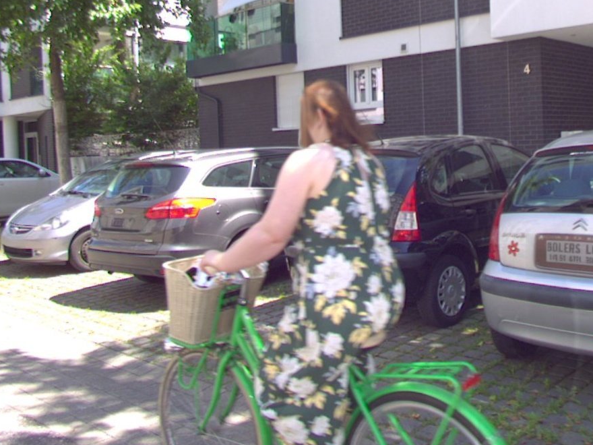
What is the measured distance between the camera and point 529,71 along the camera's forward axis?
10.8m

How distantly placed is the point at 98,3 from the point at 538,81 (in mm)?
7218

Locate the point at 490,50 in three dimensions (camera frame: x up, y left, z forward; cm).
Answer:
(296, -346, 1139)

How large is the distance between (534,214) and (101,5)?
843cm

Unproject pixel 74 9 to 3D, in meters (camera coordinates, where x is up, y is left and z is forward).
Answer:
(3.42, 3.61, 11.41)

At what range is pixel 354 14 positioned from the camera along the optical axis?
45.0ft

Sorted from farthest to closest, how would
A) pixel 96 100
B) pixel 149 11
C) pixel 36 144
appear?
pixel 36 144 > pixel 96 100 > pixel 149 11

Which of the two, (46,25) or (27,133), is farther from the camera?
(27,133)

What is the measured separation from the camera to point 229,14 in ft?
62.2

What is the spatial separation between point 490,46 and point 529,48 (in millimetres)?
787

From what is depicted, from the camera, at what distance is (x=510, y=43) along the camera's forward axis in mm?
11064

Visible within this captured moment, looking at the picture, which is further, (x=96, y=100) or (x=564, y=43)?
(x=96, y=100)

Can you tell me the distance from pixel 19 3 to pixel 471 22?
733 cm

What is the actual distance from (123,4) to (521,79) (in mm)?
6579

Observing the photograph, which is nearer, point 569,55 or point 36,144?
point 569,55

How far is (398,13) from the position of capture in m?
12.8

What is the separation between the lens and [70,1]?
37.7 ft

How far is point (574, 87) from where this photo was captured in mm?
11542

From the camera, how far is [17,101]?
26.8 meters

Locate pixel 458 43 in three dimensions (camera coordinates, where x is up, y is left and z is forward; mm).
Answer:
(3139, -2945, 11675)

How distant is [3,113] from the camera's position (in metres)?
28.0

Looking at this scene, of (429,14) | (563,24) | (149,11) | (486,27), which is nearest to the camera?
(563,24)

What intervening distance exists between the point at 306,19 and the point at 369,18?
1868 millimetres
